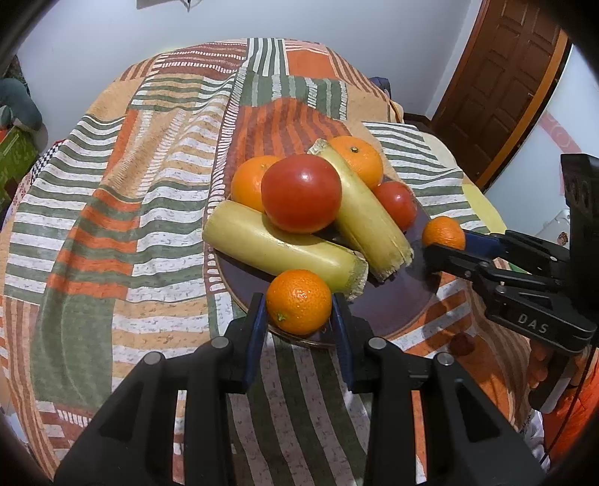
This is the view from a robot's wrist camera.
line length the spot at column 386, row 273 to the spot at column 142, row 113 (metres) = 0.40
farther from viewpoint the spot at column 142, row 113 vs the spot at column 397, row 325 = spot at column 142, row 113
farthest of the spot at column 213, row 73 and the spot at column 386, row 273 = spot at column 213, row 73
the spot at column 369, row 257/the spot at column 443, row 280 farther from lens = spot at column 443, row 280
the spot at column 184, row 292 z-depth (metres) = 0.15
